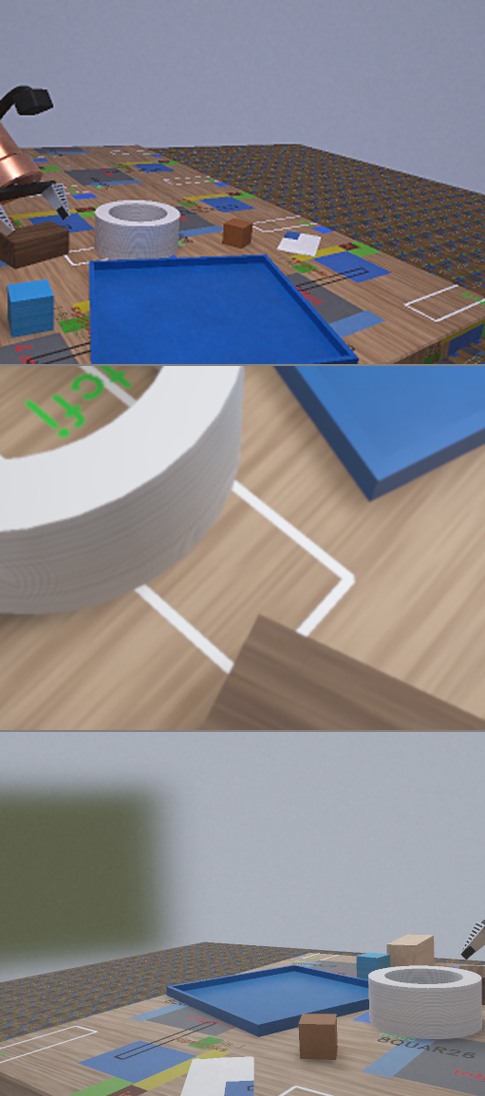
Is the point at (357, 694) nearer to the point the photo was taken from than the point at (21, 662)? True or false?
true
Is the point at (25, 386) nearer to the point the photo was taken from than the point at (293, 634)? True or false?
false
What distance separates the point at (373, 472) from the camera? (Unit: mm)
182 mm from the camera.
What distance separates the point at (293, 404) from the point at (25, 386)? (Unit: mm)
Approximately 81 mm.
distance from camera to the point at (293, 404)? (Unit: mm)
206 mm or so.
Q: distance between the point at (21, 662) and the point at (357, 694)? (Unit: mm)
It's about 85 mm.
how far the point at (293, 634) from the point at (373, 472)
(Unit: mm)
They're about 60 mm apart.
